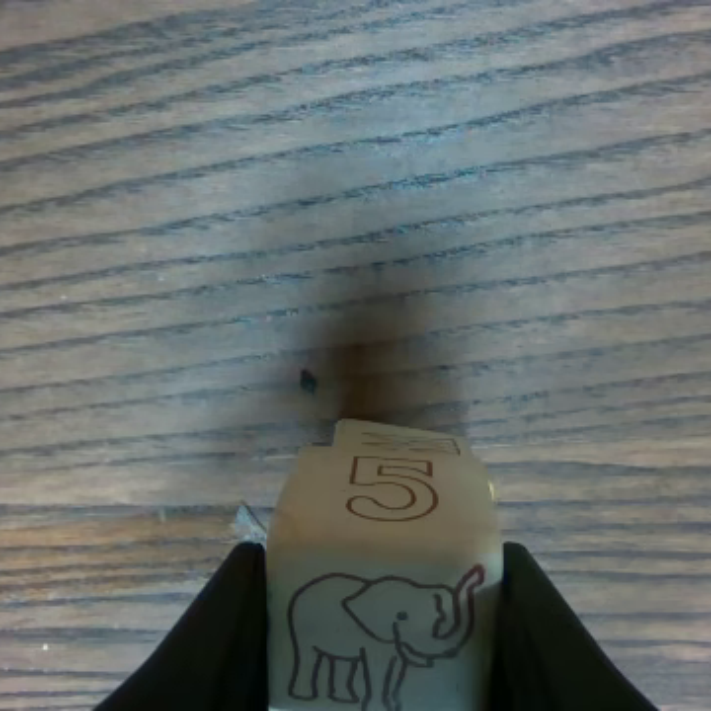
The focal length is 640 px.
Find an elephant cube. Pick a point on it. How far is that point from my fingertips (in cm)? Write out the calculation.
Where the fingertips would meet: at (357, 583), depth ≈ 9.5 cm
Elephant cube: at (386, 542), depth ≈ 8.5 cm
Forward = object depth − fingertip depth = 8.5 − 9.5 = -1.0 cm
Right of the fingertips ≈ 0.4 cm
Down from the fingertips ≈ -0.9 cm
Distance = √(forward² + right² + down²) = √((-1.0)² + 0.4² + (-0.9)²) = 1.4 cm
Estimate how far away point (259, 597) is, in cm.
8.4
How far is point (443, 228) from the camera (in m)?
0.141
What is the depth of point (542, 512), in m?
0.149
